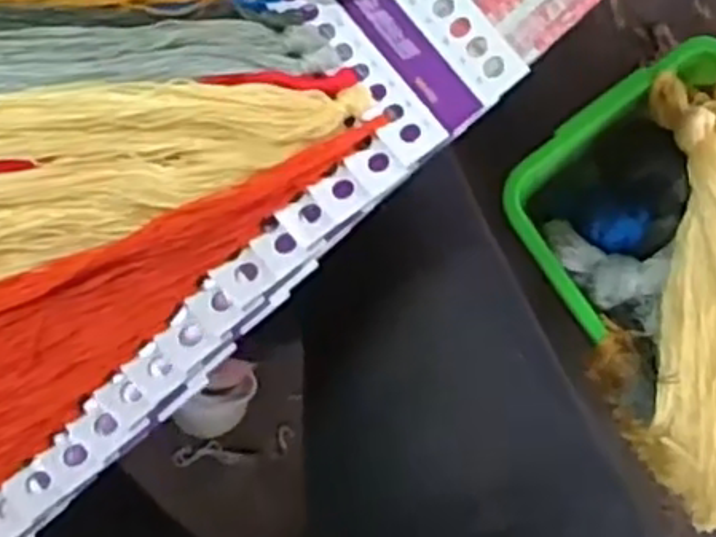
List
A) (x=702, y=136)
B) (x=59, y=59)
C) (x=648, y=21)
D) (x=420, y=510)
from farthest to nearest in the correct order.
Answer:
1. (x=648, y=21)
2. (x=702, y=136)
3. (x=420, y=510)
4. (x=59, y=59)

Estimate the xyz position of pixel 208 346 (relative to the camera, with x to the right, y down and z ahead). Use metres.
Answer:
(-0.072, 0.039, 0.482)

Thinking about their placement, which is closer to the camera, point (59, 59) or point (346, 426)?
point (59, 59)

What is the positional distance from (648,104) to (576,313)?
24.1 cm

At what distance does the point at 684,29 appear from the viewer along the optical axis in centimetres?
112.5

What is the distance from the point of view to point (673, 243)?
974 millimetres

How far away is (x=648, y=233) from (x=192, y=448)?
574 millimetres

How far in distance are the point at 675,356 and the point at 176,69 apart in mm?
673

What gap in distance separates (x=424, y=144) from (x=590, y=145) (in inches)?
22.32

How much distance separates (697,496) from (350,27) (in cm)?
68.9

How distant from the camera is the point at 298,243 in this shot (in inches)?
18.95

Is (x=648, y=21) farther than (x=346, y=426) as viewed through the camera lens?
Yes

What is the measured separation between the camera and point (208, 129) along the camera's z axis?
0.457 metres

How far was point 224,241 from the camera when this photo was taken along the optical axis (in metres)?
0.471

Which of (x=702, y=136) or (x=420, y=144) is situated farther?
(x=702, y=136)

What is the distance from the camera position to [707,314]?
0.938 m

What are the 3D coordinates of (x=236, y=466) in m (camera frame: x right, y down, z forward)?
(-0.137, 0.231, 1.119)

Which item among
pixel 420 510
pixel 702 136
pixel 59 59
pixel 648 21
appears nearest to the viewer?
pixel 59 59

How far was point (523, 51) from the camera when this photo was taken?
490mm

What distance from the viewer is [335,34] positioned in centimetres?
49.0

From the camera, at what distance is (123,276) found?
0.460 meters

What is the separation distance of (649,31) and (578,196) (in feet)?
0.874

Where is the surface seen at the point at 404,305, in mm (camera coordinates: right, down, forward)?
(31, 24, 610)
